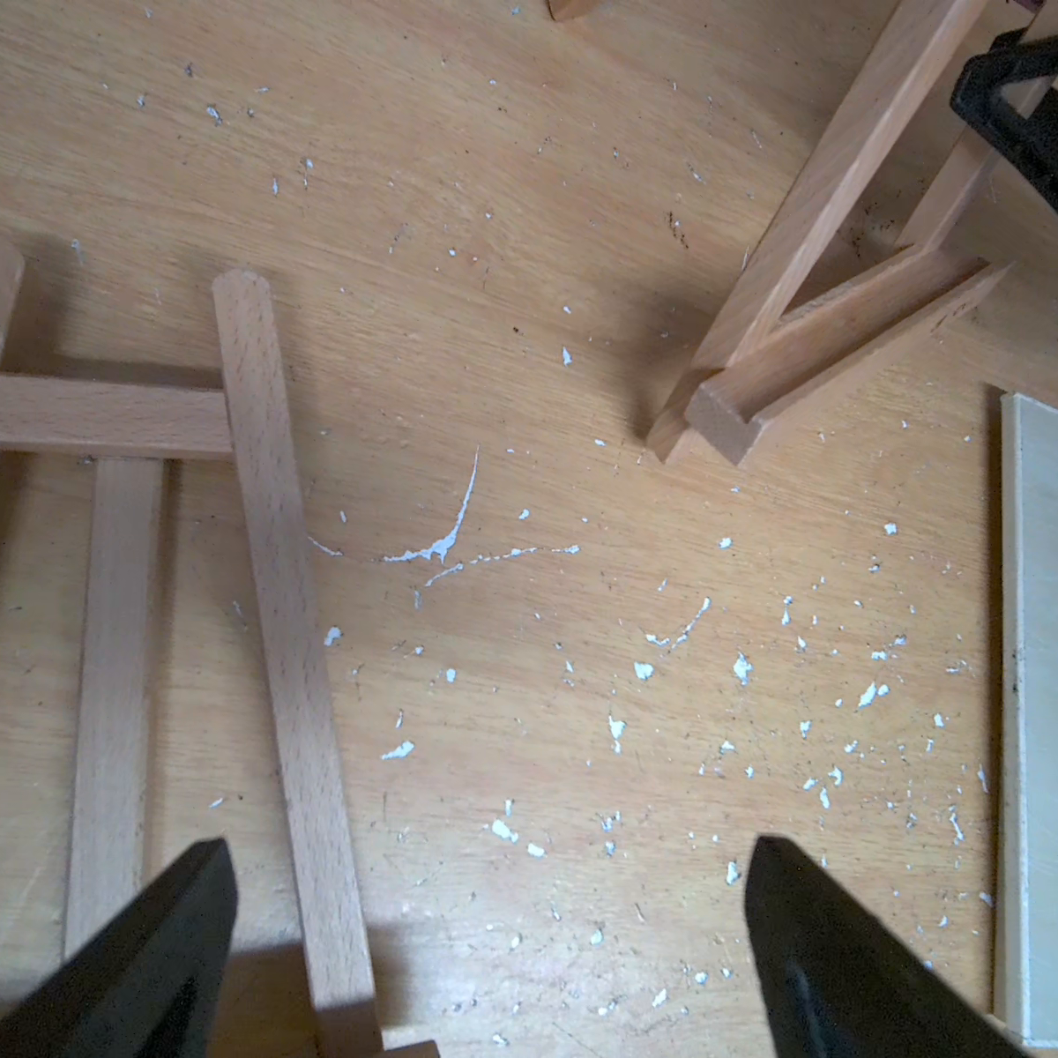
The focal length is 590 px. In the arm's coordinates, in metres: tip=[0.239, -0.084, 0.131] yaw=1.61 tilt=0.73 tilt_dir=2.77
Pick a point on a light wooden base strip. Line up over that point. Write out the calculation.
Light wooden base strip: pixel (114, 725)
Where the gripper would land: (360, 756)
Error right in the picture ≈ -0.076 m
Error up in the picture ≈ 0.014 m
Picture right, in the arm's axes = (cos(yaw), sin(yaw)) = (cos(1.61), sin(1.61)) = (-0.039, 0.999)
Picture up, in the arm's axes = (-sin(yaw), cos(yaw)) = (-0.999, -0.039)
Move = error right × picture right + error up × picture up = -0.076 × (-0.039, 0.999) + 0.014 × (-0.999, -0.039) = (-0.011, -0.076) m
New position = tip + move = (0.239, -0.084) + (-0.011, -0.076) = (0.228, -0.160) m
Length of the move = √((-0.011)² + (-0.076)²) = 0.077 m
Lined up before the move (within 0.02 m)? 0.077 ≥ 0.02, so no
